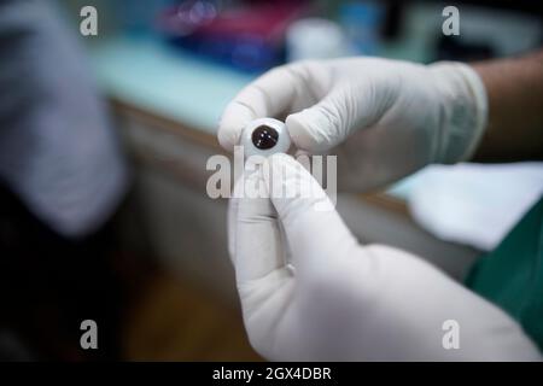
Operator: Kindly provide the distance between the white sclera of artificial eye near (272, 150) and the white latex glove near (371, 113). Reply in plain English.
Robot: The Euclidean distance from the white sclera of artificial eye near (272, 150) to the white latex glove near (371, 113) measures 70 mm.
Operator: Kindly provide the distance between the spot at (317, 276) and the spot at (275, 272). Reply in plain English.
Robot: The Euclidean distance from the spot at (317, 276) to the spot at (275, 272) measures 27 mm.
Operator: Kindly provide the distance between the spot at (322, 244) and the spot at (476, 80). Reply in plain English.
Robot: The Euclidean distance from the spot at (322, 244) to the spot at (476, 80) measures 155 mm.
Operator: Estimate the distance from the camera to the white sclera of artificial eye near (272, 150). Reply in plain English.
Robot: The camera sees the white sclera of artificial eye near (272, 150) at a depth of 267 mm.
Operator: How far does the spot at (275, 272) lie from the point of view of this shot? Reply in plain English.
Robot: The camera is separated from the spot at (275, 272) by 274 mm.
